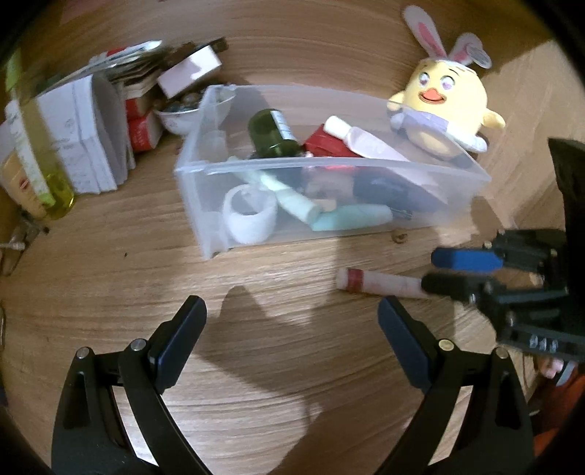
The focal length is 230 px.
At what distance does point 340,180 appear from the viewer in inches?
4.84

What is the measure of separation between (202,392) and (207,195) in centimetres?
11.0

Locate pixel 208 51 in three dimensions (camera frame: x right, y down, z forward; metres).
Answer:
(-0.094, -0.209, 0.176)

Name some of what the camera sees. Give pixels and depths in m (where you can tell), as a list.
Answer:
- yellow bunny-eared plush [442, 106]: 0.229 m
- green bottle [272, 133]: 0.181 m
- yellow bottle [44, 164]
- bin [329, 166]: 0.112 m
- white tape roll [251, 216]: 0.132 m
- pink tube [366, 141]: 0.204 m

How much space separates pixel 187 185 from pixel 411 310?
16.4 centimetres

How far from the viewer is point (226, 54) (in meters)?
0.230

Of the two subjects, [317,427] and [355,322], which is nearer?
[317,427]

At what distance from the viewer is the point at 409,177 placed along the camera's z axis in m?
0.131

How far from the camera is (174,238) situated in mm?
159

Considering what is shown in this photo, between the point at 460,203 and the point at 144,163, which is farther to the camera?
the point at 144,163

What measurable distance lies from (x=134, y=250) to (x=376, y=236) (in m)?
0.201

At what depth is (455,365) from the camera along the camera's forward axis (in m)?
0.051

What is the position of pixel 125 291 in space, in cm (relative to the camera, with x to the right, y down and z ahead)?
(-12.0, 4.0, 12.5)

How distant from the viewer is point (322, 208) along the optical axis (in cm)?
14.2

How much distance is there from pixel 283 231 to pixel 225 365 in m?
0.095

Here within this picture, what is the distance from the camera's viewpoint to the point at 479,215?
228mm

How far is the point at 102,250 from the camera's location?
141 mm

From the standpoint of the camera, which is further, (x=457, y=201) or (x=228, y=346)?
(x=457, y=201)
